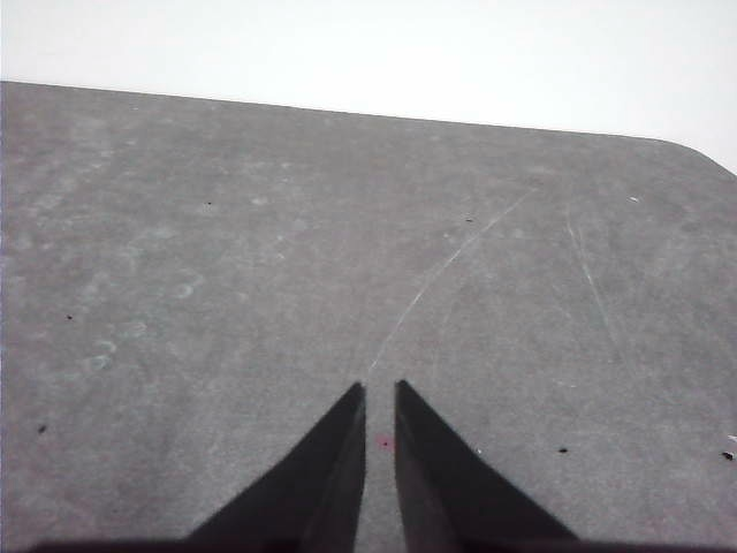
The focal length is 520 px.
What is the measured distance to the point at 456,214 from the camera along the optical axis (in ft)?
1.55

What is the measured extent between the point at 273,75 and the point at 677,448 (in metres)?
0.58

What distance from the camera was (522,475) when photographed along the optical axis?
0.25 meters

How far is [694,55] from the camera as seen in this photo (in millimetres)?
658

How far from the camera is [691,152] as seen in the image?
0.72 metres

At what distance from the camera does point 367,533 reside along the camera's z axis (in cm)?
21.6

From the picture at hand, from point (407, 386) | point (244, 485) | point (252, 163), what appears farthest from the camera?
point (252, 163)

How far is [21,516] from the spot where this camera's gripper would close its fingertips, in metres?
0.18

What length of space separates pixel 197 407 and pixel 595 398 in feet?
0.72

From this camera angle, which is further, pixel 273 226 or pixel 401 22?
pixel 401 22

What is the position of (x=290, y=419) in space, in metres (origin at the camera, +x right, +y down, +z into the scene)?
(-0.044, 0.073, 0.261)

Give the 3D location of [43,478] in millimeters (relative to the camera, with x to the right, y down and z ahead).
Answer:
(-142, 86, 220)

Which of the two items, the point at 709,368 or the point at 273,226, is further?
the point at 273,226

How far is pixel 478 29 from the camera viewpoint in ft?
2.06

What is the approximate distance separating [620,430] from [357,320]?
0.16 meters

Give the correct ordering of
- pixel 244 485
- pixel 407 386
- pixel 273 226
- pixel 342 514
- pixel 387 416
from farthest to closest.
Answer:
1. pixel 273 226
2. pixel 387 416
3. pixel 244 485
4. pixel 407 386
5. pixel 342 514

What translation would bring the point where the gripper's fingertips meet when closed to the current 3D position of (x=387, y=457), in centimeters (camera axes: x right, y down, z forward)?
(0.4, 5.8, 12.5)

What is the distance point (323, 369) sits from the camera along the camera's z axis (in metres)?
0.29

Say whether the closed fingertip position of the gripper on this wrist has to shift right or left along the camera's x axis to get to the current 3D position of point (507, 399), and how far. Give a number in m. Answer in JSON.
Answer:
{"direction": "right", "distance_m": 0.071}

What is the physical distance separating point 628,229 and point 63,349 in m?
0.46

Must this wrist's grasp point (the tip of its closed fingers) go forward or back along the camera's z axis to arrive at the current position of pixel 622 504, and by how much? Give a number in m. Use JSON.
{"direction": "forward", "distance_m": 0.120}

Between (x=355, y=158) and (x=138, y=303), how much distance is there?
30.4 cm

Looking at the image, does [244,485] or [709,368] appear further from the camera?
[709,368]

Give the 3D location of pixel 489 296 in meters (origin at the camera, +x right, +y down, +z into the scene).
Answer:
(0.080, 0.016, 0.371)

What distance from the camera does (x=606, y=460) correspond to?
26.3cm

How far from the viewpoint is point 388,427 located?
26.3cm

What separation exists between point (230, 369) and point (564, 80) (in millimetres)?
586
